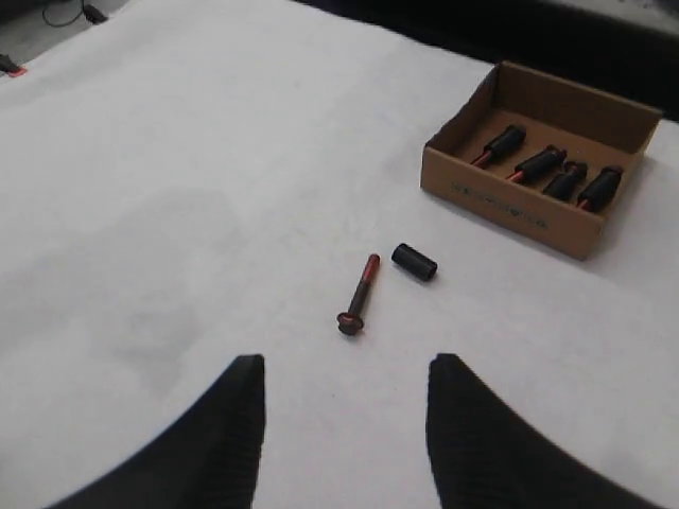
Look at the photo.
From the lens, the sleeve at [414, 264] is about three hundred eighty-six millimetres away.
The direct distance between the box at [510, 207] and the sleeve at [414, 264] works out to ninety millimetres.
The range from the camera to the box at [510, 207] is four hundred three millimetres.
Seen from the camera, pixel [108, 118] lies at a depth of five hundred thirty-seven millimetres.
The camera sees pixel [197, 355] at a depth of three hundred sixty-six millimetres.
